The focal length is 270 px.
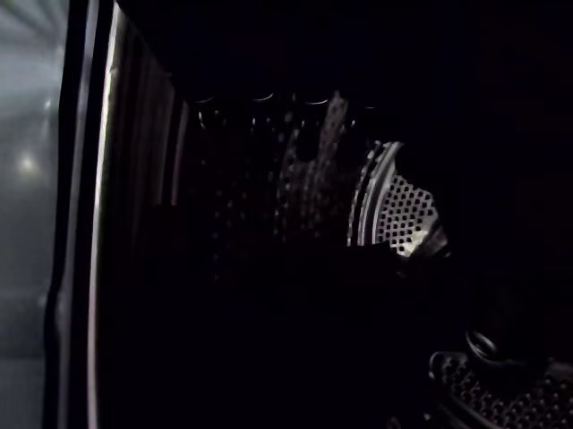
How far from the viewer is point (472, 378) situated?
124 millimetres

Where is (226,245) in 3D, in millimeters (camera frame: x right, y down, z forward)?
(-27, 9, 110)

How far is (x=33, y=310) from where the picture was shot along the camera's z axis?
14.2 centimetres

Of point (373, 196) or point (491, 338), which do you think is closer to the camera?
point (491, 338)

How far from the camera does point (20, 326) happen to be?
5.37 inches

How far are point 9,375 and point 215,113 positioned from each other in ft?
0.540

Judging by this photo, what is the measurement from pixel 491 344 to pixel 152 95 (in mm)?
220

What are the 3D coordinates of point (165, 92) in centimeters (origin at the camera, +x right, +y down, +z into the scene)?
(-10.1, -10.1, 21.3)

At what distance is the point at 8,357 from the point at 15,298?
0.029 metres

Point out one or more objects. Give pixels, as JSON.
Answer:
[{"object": "perforated metal drum", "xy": [399, 209]}]

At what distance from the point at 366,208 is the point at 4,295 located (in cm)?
41.9

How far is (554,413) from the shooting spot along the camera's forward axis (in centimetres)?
28.3

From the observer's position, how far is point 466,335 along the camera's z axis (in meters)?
0.119

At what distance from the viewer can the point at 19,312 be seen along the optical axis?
137 millimetres

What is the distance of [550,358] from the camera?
0.364 feet

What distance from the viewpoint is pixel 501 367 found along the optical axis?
0.391 ft
